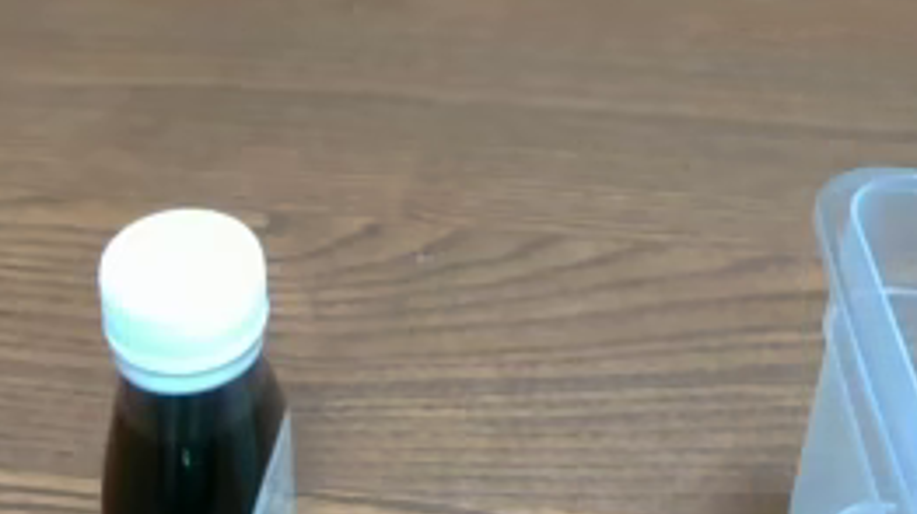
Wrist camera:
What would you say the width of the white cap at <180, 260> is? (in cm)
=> 3 cm
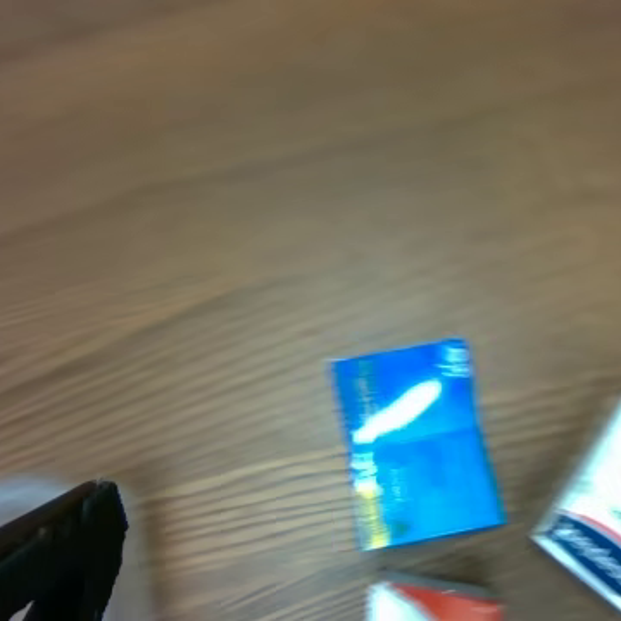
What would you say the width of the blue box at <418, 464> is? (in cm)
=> 8 cm
